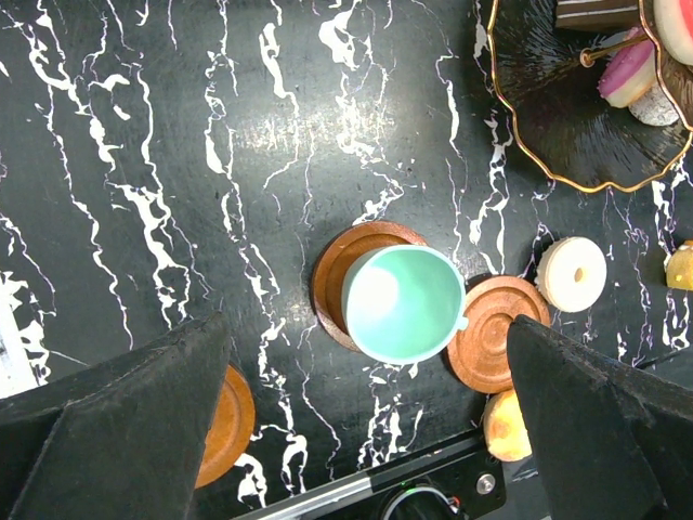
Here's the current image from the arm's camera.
Pick the nearer of the surface at (302,271) and the surface at (93,499).
[A] the surface at (302,271) [B] the surface at (93,499)
-> B
Pick the nearer of the surface at (343,413) and the surface at (40,275).
[A] the surface at (343,413) [B] the surface at (40,275)
-> B
Pick the nearer of the surface at (461,262) and the surface at (11,26).
[A] the surface at (11,26) [B] the surface at (461,262)
-> A
Is it more than 0.6 metres from the camera to the surface at (114,193)?
[A] No [B] Yes
-> A
What distance is there between the surface at (11,26) and the surface at (461,262)?
[A] 0.36 metres [B] 0.17 metres [C] 0.03 metres [D] 0.08 metres
-> A
